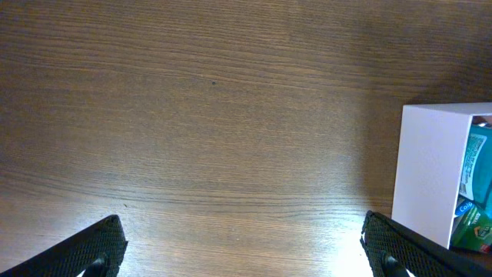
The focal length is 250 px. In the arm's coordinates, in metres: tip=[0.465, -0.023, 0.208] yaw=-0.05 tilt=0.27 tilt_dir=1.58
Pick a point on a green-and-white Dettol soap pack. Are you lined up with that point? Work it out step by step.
Green-and-white Dettol soap pack: at (475, 185)
Where the gripper would land: (249, 133)
Gap right in the picture: about 0.195 m
Gap up in the picture: about -0.025 m
Picture right, in the arm's axes = (cos(yaw), sin(yaw)) = (cos(-0.05), sin(-0.05)) = (0.999, -0.050)
Picture up, in the arm's axes = (-sin(yaw), cos(yaw)) = (0.050, 0.999)
Move = gap right * picture right + gap up * picture up = 0.195 * (0.999, -0.050) + (-0.025) * (0.050, 0.999) = (0.194, -0.035) m
Target = tip + move = (0.465, -0.023) + (0.194, -0.035) = (0.659, -0.058) m
Length of the move = sqrt(0.194^2 + (-0.035)^2) = 0.197 m
Lined up (within 0.02 m)? 0.197 >= 0.02, so no
